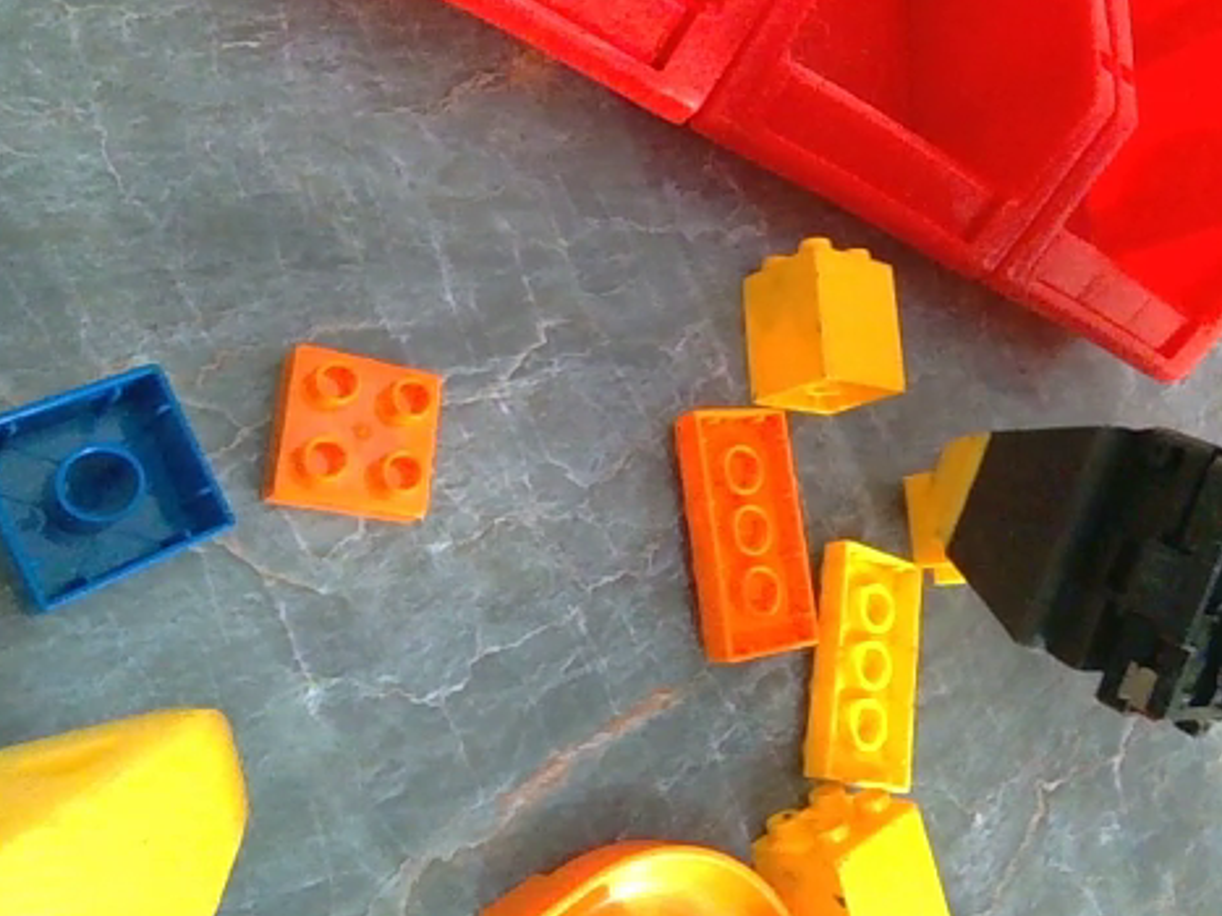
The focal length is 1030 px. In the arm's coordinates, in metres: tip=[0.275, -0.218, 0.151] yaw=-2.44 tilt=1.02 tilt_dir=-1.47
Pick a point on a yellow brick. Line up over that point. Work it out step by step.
Yellow brick: at (825, 354)
Going straight down, the gripper lands at: (248, 746)
Offset right in the picture ≈ 0.125 m
Offset up in the picture ≈ 0.097 m
Picture right, in the arm's axes = (cos(yaw), sin(yaw)) = (cos(-2.44), sin(-2.44)) = (-0.764, -0.645)
Picture up, in the arm's axes = (-sin(yaw), cos(yaw)) = (0.645, -0.764)
Move = offset right × picture right + offset up × picture up = 0.125 × (-0.764, -0.645) + 0.097 × (0.645, -0.764) = (-0.033, -0.155) m
New position = tip + move = (0.275, -0.218) + (-0.033, -0.155) = (0.242, -0.373) m
Distance to move = √((-0.033)² + (-0.155)²) = 0.158 m
Lined up to begin with (within 0.02 m)? 0.158 ≥ 0.02, so no
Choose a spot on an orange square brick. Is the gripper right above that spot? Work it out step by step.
Orange square brick: at (359, 414)
Going straight down, the gripper lands at: (248, 746)
Offset right in the picture ≈ 0.010 m
Offset up in the picture ≈ 0.065 m
Picture right, in the arm's axes = (cos(yaw), sin(yaw)) = (cos(-2.44), sin(-2.44)) = (-0.764, -0.645)
Picture up, in the arm's axes = (-sin(yaw), cos(yaw)) = (0.645, -0.764)
Move = offset right × picture right + offset up × picture up = 0.010 × (-0.764, -0.645) + 0.065 × (0.645, -0.764) = (0.034, -0.056) m
New position = tip + move = (0.275, -0.218) + (0.034, -0.056) = (0.309, -0.274) m
Distance to move = √(0.034² + (-0.056)²) = 0.066 m
Lined up (within 0.02 m)? 0.066 ≥ 0.02, so no
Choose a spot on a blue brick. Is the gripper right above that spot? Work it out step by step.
Blue brick: at (92, 485)
Going straight down, the gripper lands at: (248, 746)
Offset right in the picture ≈ -0.036 m
Offset up in the picture ≈ 0.042 m
Picture right, in the arm's axes = (cos(yaw), sin(yaw)) = (cos(-2.44), sin(-2.44)) = (-0.764, -0.645)
Picture up, in the arm's axes = (-sin(yaw), cos(yaw)) = (0.645, -0.764)
Move = offset right × picture right + offset up × picture up = -0.036 × (-0.764, -0.645) + 0.042 × (0.645, -0.764) = (0.055, -0.009) m
New position = tip + move = (0.275, -0.218) + (0.055, -0.009) = (0.330, -0.227) m
Distance to move = √(0.055² + (-0.009)²) = 0.056 m
Lined up (within 0.02 m)? 0.056 ≥ 0.02, so no
